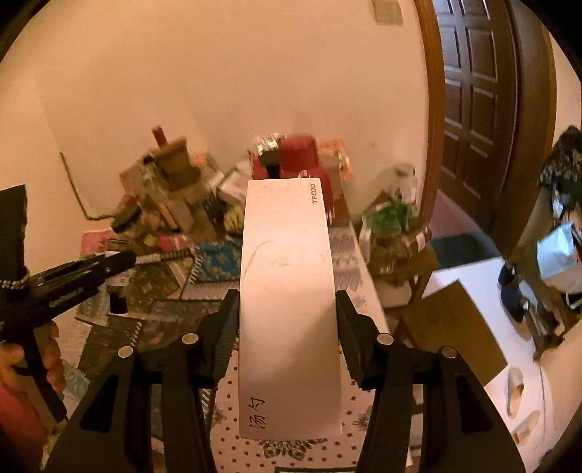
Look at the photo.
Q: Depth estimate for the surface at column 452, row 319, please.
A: ~466 mm
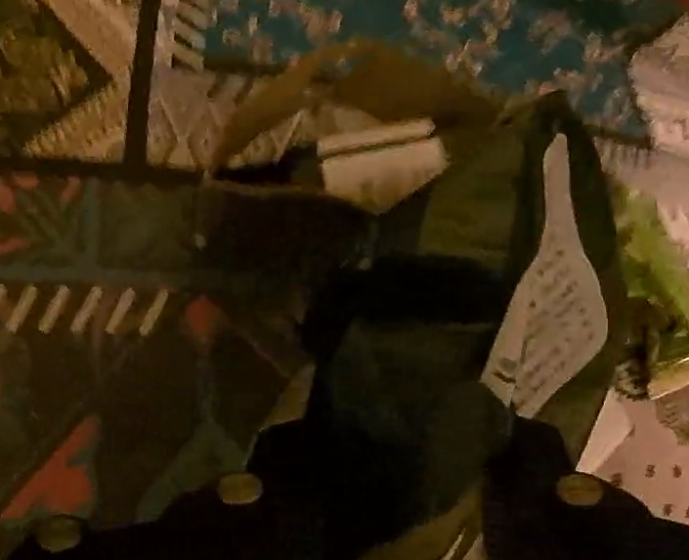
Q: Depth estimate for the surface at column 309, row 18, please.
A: ~217 mm
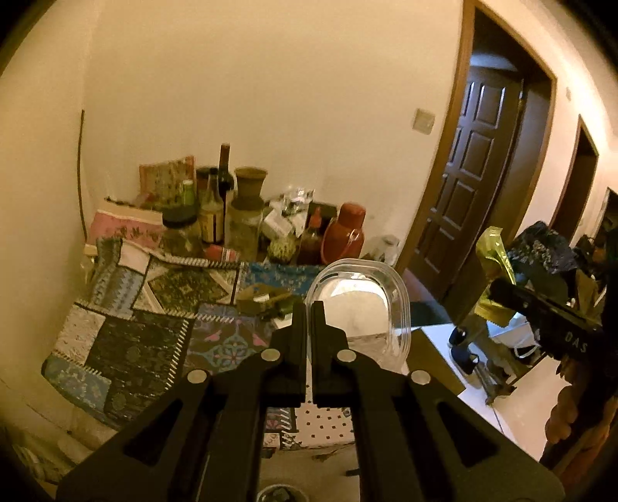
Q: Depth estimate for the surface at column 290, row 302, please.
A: ~458 mm
